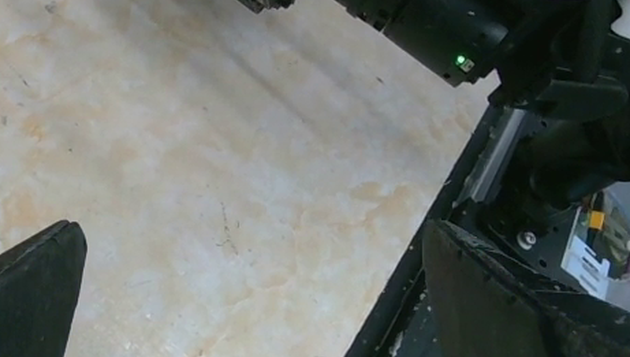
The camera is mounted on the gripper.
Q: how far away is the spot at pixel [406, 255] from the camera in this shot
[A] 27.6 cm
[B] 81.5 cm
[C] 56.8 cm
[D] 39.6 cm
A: D
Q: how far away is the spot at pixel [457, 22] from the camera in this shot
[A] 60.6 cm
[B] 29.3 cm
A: B
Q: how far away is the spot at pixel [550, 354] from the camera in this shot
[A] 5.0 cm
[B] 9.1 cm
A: B
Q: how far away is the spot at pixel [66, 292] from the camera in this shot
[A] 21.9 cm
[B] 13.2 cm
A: B
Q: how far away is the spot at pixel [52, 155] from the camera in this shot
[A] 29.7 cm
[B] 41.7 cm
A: A
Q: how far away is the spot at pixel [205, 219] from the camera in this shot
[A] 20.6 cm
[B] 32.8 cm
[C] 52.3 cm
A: B
